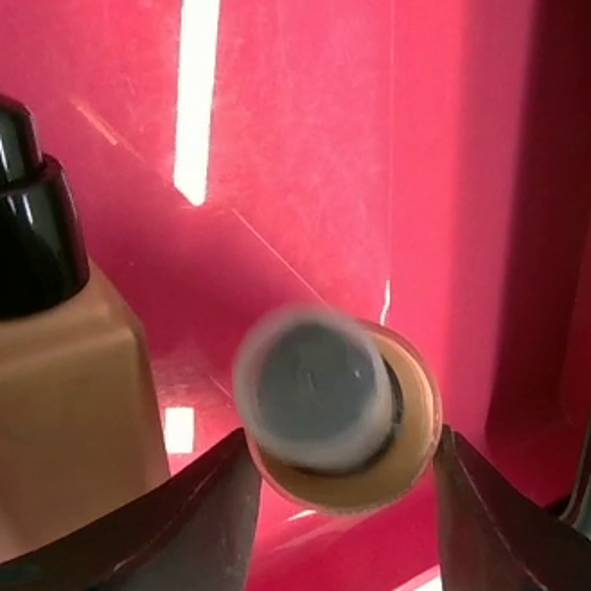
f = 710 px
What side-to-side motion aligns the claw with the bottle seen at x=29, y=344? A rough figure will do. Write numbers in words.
Left four centimetres

